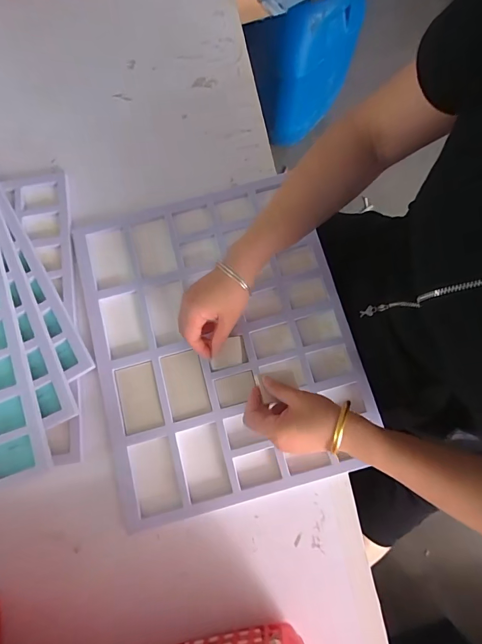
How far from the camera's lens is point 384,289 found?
517 millimetres

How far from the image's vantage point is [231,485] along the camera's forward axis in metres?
0.465

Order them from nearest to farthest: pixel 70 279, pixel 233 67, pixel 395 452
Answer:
pixel 395 452, pixel 70 279, pixel 233 67

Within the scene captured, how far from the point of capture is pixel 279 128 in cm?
120.1

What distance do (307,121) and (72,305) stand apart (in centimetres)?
105.2

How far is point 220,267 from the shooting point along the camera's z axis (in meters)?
0.433

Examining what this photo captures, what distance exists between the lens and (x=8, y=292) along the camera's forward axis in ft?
1.612

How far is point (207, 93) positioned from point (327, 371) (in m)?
0.488

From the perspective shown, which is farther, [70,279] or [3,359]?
[70,279]

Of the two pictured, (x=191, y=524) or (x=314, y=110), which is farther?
(x=314, y=110)

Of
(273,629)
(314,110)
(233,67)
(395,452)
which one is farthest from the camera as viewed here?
(314,110)

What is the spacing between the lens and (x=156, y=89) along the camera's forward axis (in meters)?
0.603

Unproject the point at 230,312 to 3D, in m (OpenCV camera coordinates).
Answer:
(-0.013, -0.012, 0.435)

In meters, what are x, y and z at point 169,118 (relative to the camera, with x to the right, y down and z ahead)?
(-0.115, -0.330, 0.589)

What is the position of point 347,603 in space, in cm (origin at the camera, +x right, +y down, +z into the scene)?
(13.4, 35.4, 45.5)

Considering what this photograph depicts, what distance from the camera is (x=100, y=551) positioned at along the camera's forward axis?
0.456 m

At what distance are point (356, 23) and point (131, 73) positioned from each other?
2.628 feet

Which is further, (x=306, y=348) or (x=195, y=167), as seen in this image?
(x=195, y=167)

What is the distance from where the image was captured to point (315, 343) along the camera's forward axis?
1.666 ft

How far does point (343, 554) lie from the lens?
0.463m

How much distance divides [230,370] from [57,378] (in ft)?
0.739

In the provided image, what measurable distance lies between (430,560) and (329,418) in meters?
1.073

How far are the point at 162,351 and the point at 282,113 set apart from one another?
98.5 cm
